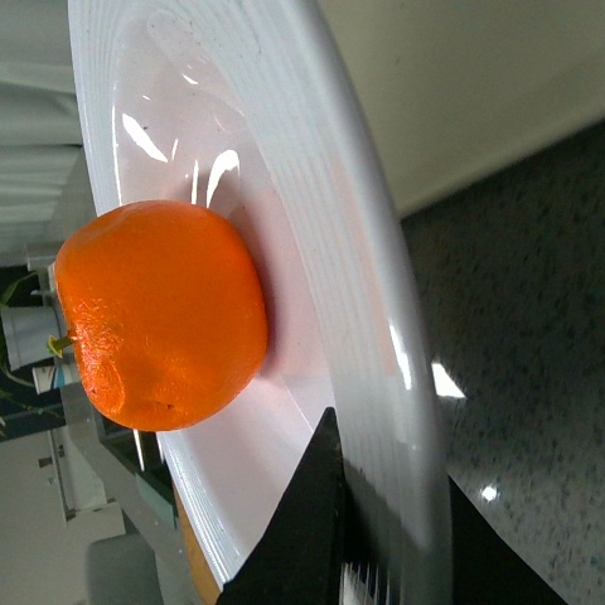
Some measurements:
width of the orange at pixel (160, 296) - 5.5 cm.
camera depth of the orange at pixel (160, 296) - 13.3 cm.
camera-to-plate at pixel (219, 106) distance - 14.4 cm.
